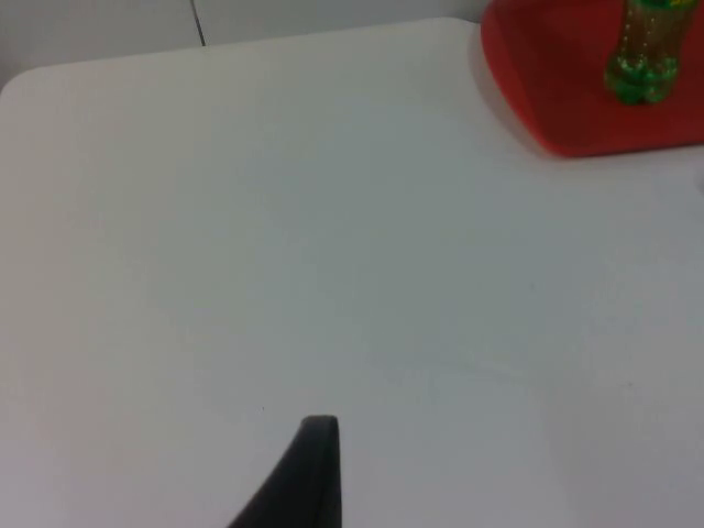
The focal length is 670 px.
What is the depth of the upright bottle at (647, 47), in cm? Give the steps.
Physical span ≈ 5.3 cm
Opposite edges: (618, 40), (677, 56)
Span in the image = √((677 − 618)² + (56 − 40)²) = 61 px
Distance = focal length × physical span / span in the image = 670 × 5.3 / 61 = 58.2 cm
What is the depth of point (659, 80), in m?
0.60
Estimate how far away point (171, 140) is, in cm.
63.7
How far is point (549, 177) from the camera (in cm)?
57.3
